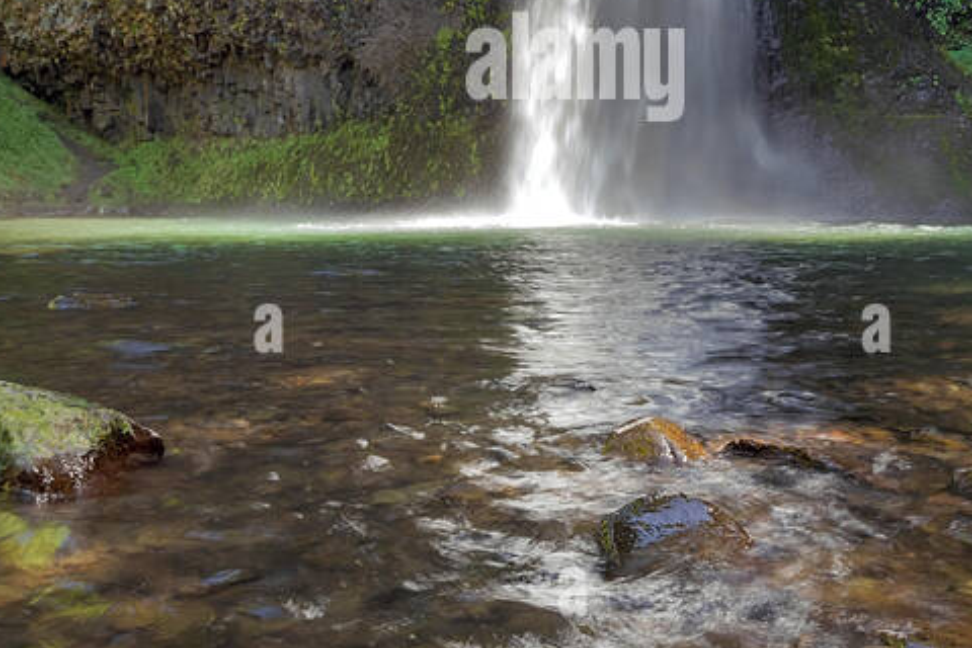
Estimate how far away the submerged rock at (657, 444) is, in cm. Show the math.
Opposite edges: (605, 443), (706, 448)
Physical size ~ 32.8 cm
Apparent size = sqrt((706 - 605)**2 + (448 - 443)**2) = 101 px
Focal length ~ 1190 px
Depth = focal length * physical size / apparent size = 1190 * 32.8 / 101 = 386.5 cm
